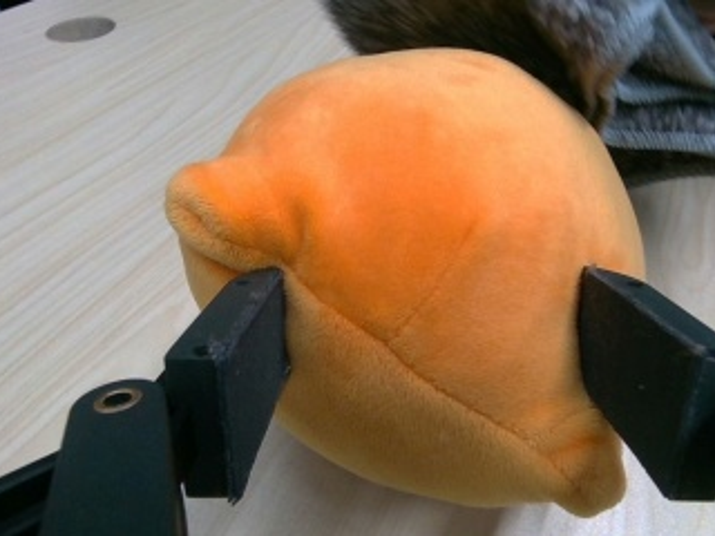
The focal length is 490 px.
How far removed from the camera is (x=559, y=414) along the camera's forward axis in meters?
0.085

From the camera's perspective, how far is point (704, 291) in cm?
19.9

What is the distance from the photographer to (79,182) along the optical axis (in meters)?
0.260

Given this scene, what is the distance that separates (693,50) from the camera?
0.142 m

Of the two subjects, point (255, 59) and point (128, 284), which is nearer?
point (128, 284)

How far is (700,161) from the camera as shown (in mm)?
162

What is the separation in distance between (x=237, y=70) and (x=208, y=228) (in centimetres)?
29.1

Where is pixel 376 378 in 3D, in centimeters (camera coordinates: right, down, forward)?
(0.3, 1.9, 8.4)

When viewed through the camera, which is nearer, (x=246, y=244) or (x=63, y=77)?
(x=246, y=244)

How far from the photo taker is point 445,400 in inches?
3.24

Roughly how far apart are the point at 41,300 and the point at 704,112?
25.9cm

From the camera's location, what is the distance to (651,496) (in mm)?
145

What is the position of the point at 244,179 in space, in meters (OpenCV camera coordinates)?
(-0.020, -0.015, 0.087)

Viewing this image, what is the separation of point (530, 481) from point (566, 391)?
17 millimetres

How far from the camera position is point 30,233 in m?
0.234

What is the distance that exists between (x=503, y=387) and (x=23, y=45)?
43.9 cm

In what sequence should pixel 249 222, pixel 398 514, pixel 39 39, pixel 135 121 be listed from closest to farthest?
1. pixel 249 222
2. pixel 398 514
3. pixel 135 121
4. pixel 39 39

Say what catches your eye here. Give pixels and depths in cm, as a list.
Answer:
- plush ball (418, 246): 8.2 cm
